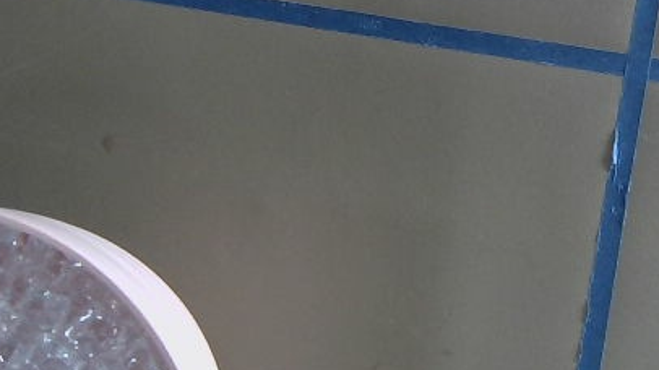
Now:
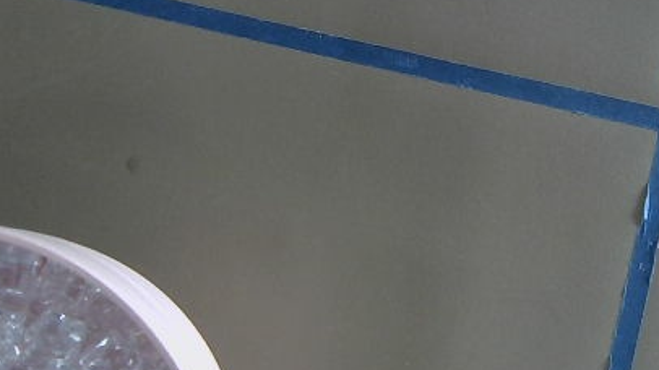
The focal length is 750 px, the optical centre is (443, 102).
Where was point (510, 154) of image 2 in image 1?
[478, 109]
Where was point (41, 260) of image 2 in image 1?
[21, 237]
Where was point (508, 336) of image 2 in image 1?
[487, 287]
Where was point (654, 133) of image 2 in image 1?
[619, 79]
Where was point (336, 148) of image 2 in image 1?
[307, 114]
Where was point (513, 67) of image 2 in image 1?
[476, 22]
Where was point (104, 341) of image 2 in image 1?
[88, 314]
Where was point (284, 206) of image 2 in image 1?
[260, 174]
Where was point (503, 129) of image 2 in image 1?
[470, 84]
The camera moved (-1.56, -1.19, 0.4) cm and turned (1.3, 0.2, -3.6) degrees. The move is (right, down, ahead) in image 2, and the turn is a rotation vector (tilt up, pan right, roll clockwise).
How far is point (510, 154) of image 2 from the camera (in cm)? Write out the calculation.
In image 1: (478, 109)
Lens distortion: small
With the camera's turn undone = (478, 109) rotated by (-1.3, -0.2, 3.6) degrees = (474, 128)
Parallax in x = 474 - 510 = -36 px
Pixels from centre = 474 - 443 = 31 px
Depth = (focal length * move right - pixels from centre * move ahead) / parallax = (750 * (-1.56) - 31 * 0.4) / (-36) = (-1170 - 12.4) / (-36) = -1182.4 / (-36) = 32.8 cm
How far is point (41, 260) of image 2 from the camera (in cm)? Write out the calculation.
In image 1: (21, 237)
Lens distortion: small
With the camera's turn undone = (21, 237) rotated by (-1.3, -0.2, 3.6) degrees = (8, 228)
Parallax in x = 8 - 41 = -33 px
Pixels from centre = 8 - 443 = -435 px
Depth = (focal length * move right - pixels from centre * move ahead) / parallax = (750 * (-1.56) - (-435) * 0.4) / (-33) = (-1170 - (-174)) / (-33) = -996 / (-33) = 30.2 cm
